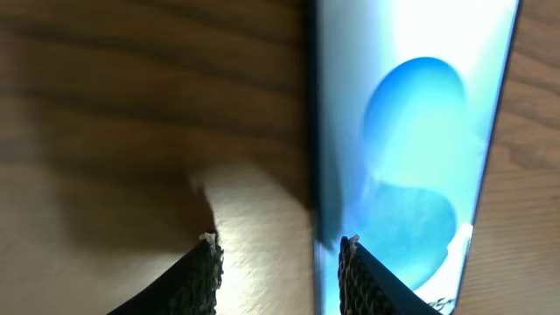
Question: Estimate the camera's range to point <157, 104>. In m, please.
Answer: 0.080 m

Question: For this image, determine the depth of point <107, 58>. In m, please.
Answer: 0.073 m

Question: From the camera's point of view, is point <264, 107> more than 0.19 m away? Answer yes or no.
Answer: No

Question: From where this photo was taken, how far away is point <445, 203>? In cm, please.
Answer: 11.7 cm

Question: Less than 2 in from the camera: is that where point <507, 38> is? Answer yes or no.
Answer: No

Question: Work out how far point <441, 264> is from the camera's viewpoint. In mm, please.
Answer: 129 mm

